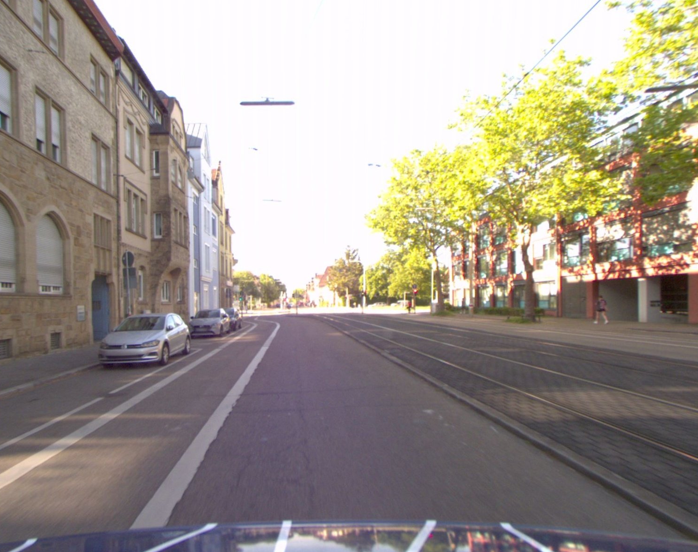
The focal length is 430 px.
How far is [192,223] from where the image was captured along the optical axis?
32.7 m

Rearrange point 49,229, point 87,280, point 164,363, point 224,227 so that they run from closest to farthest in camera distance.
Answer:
1. point 164,363
2. point 49,229
3. point 87,280
4. point 224,227

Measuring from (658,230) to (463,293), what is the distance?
2748 cm

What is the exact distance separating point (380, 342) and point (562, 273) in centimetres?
2509

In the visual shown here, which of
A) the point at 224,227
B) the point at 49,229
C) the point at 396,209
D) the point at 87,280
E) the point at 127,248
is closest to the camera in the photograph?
the point at 49,229

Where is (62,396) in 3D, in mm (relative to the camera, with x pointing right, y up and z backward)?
(-5676, -2375, -7515)

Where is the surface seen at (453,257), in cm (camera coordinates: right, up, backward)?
(1278, 223, -5766)

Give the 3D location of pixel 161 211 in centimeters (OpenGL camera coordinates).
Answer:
(-1084, 367, -2338)

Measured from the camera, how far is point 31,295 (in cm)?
1182

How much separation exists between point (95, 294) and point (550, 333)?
67.9 ft

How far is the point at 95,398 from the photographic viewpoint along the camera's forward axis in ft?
24.2

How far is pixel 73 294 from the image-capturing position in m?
14.3

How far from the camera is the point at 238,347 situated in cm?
1597

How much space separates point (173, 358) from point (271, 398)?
576 cm

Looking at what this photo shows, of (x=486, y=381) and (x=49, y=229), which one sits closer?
(x=486, y=381)

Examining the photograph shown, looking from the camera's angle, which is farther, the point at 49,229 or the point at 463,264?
the point at 463,264

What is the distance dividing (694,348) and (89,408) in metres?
16.9

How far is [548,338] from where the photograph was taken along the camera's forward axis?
17.2 metres

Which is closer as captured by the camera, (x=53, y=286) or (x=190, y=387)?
(x=190, y=387)

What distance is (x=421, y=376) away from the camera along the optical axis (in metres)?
8.74

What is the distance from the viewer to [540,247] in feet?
127

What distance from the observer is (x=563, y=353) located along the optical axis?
12.0 metres

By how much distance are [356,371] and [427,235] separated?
1534 inches
